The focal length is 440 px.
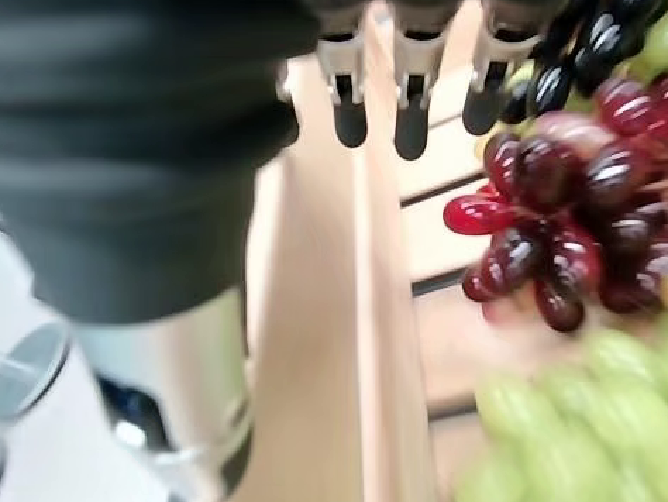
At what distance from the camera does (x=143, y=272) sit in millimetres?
62

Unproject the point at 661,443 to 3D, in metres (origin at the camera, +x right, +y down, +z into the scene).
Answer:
(0.092, 0.054, 0.122)

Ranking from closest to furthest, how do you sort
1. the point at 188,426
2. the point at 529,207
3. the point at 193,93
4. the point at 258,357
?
the point at 193,93
the point at 188,426
the point at 258,357
the point at 529,207

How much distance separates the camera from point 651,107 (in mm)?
159

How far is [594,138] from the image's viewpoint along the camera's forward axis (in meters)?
0.161

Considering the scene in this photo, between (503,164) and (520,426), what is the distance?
0.328 ft

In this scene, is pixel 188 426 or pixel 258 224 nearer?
pixel 188 426

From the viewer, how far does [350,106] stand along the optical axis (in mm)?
158

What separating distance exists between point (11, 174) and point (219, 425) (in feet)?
0.168

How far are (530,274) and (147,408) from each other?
5.74 inches

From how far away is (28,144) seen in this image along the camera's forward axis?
52mm

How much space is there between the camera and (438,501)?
0.546 ft

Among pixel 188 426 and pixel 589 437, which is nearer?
pixel 188 426

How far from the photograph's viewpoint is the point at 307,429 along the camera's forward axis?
4.92 inches

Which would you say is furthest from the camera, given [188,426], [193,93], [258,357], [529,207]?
[529,207]

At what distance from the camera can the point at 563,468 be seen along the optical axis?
0.425ft

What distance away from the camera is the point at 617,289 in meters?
0.157

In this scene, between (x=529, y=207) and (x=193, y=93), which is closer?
(x=193, y=93)

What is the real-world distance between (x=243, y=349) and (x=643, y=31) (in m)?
0.210

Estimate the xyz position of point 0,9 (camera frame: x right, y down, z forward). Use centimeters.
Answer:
(-3.2, -2.3, 4.3)

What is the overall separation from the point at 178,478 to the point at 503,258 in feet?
0.451

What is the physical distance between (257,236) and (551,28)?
0.178m

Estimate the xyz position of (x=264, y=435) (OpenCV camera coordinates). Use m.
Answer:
(-0.017, 0.046, 0.112)
